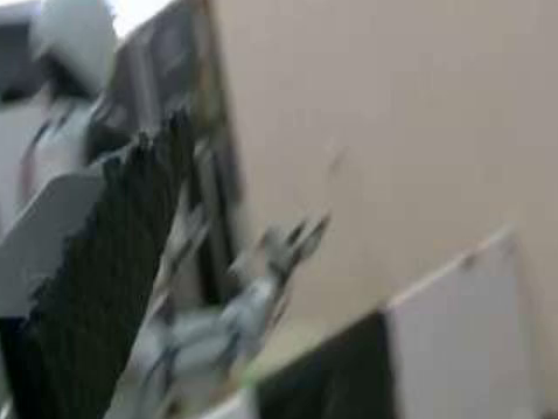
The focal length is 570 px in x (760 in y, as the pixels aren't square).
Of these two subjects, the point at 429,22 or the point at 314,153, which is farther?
the point at 314,153

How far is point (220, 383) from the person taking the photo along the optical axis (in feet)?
4.174

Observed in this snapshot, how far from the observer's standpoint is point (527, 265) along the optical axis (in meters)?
1.264

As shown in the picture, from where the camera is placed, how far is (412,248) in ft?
5.129

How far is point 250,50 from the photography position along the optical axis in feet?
6.542

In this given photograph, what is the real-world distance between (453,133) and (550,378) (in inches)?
19.52

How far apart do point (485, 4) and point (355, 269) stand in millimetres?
804

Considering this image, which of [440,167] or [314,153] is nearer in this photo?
[440,167]

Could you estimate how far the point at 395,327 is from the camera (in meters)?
1.121

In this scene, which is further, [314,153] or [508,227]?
[314,153]

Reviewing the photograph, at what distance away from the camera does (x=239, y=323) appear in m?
1.286

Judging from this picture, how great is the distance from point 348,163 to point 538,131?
0.649 meters

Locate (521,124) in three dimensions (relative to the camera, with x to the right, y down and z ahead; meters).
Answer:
(0.541, -0.140, 1.190)

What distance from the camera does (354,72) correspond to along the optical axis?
159.4cm

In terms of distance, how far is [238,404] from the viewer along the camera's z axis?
0.920 metres

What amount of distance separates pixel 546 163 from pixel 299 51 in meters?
0.861

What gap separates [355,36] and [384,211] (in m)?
0.386

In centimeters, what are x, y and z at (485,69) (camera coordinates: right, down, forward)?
(47.6, -24.1, 123.6)

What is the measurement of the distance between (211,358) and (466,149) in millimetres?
687

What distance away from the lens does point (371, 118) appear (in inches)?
62.24

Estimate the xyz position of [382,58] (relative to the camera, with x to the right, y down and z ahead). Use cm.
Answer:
(28.2, -30.5, 149.4)
